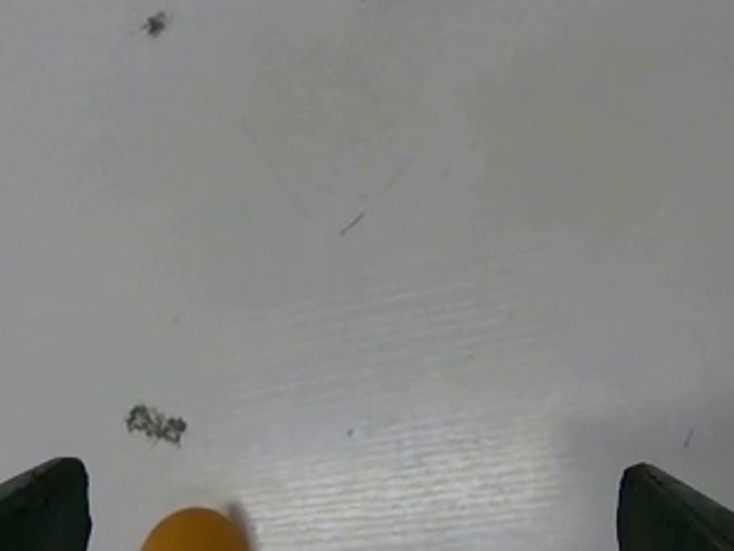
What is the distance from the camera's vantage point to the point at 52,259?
1.326 feet

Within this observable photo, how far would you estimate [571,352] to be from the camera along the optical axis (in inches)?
12.18

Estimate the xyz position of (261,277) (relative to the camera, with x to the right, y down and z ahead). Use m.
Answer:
(-0.041, 0.002, 0.362)

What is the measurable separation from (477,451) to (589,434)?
39 millimetres

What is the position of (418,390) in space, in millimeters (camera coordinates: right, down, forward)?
(19, 42, 328)

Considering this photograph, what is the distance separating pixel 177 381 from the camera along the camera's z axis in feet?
1.212

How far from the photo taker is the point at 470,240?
1.083ft

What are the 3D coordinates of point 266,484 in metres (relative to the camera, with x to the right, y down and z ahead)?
(-0.038, 0.080, 0.346)

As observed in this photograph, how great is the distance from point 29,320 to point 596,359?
0.245m

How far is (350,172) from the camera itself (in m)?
0.353

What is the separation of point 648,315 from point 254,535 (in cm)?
16.7

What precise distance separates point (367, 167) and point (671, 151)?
0.360 feet

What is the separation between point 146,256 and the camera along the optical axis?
0.385 metres

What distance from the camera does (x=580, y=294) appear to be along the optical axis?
1.021ft

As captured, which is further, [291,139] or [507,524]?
[291,139]

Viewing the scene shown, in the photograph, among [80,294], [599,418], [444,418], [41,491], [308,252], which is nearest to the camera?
[41,491]

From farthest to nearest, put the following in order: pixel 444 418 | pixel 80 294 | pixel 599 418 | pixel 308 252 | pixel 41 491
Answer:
pixel 80 294
pixel 308 252
pixel 444 418
pixel 599 418
pixel 41 491

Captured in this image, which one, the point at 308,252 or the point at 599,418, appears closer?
the point at 599,418

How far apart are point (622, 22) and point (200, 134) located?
0.556 ft

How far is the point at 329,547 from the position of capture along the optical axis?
0.332 metres

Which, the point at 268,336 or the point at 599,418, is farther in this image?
the point at 268,336

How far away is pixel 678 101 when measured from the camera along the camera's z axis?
0.309m

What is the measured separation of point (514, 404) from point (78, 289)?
0.643 feet
